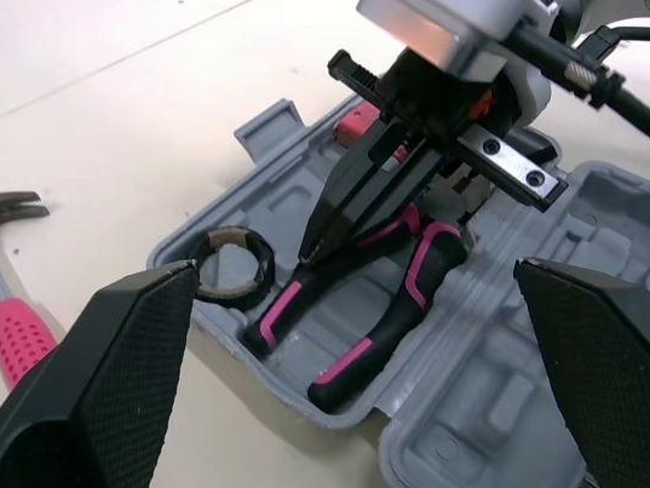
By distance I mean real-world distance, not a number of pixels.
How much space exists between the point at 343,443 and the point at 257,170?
0.140m

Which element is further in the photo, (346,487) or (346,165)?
(346,165)

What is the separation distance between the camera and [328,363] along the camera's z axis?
0.195m

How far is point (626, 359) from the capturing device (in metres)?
0.067

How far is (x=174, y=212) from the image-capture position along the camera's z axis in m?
0.265

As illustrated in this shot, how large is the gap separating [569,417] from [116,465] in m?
0.074

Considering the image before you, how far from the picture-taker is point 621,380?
0.222ft

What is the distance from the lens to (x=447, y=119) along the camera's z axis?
17.2cm

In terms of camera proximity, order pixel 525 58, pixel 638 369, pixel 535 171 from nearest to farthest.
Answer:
pixel 638 369
pixel 525 58
pixel 535 171

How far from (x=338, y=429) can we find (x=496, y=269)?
10.1cm

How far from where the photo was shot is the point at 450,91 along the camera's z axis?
0.561ft

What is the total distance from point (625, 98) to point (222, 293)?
164 mm

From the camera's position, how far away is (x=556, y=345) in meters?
0.087

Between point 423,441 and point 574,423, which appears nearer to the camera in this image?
point 574,423

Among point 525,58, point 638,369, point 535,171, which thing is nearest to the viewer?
point 638,369

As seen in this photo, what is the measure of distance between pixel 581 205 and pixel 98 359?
0.241m

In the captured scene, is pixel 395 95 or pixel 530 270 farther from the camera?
pixel 395 95

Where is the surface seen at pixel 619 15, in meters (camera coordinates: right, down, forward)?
(0.124, -0.096, 0.196)

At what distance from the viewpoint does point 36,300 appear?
230 mm

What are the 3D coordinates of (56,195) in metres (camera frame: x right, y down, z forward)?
(-0.161, -0.029, 0.278)

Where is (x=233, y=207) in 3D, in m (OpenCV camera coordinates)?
(-0.047, -0.018, 0.241)

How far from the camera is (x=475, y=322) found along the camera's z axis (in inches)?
7.73

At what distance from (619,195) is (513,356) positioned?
0.365ft
